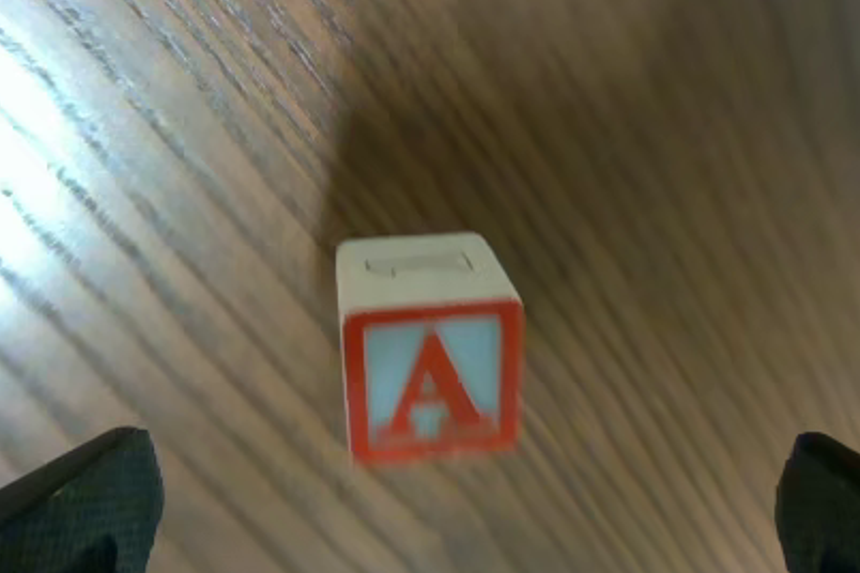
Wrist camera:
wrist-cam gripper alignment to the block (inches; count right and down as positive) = (-0.2, -0.4)
